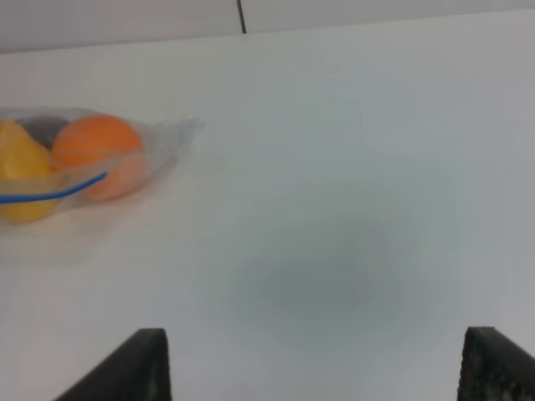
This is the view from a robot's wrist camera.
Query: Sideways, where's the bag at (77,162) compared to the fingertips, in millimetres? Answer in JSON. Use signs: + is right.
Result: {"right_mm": -190}
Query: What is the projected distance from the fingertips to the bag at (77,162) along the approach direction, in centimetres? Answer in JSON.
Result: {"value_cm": 37.2}
